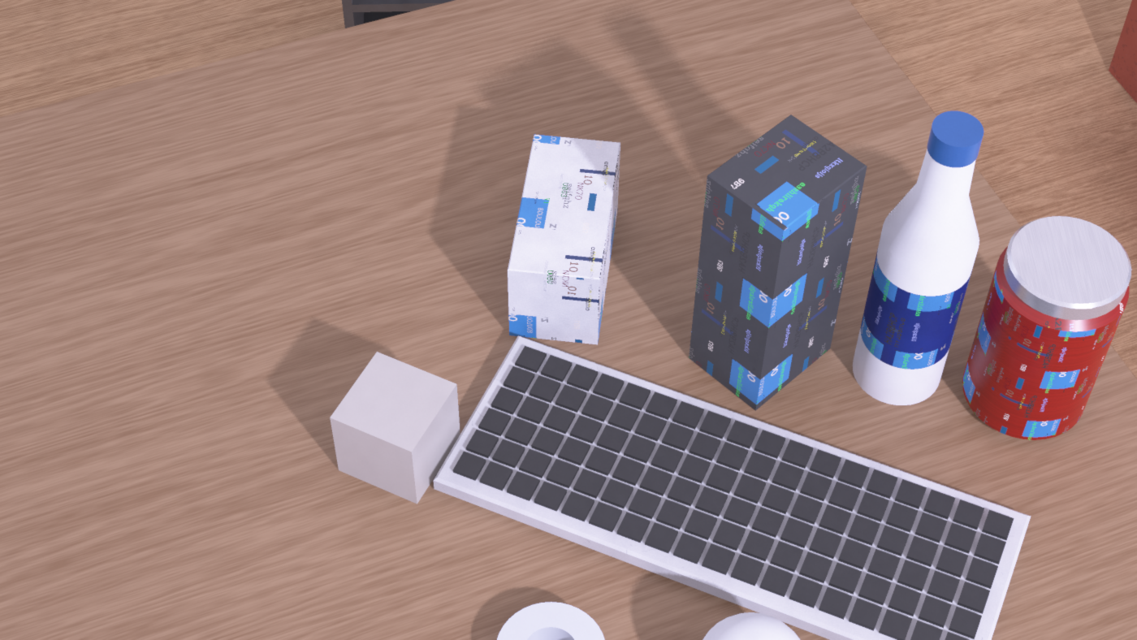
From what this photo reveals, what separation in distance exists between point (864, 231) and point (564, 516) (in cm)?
33.7

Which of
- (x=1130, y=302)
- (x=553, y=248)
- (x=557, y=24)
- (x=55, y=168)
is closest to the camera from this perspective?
(x=553, y=248)

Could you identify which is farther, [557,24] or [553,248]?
[557,24]

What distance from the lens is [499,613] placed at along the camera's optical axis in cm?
107.6

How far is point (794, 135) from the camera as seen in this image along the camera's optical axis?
1.08 meters

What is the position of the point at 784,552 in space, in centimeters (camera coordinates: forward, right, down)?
(108.5, 13.4, 14.4)

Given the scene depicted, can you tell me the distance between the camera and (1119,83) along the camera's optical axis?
2620 millimetres

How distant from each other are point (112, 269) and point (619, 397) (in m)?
0.38

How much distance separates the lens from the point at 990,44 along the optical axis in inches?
105.45

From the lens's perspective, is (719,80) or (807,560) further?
(719,80)

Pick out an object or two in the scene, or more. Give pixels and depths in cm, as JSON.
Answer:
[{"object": "box", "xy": [773, 259], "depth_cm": 105.8}, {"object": "block", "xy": [396, 426], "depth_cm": 109.2}]

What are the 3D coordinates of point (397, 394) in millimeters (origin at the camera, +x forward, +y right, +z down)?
(1108, -108, 47)

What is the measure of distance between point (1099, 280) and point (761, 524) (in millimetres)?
255

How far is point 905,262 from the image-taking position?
1.07m

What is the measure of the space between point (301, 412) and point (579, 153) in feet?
0.87

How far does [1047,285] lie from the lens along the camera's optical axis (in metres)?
1.06

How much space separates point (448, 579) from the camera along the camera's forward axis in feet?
3.58

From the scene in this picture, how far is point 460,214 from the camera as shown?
4.216ft
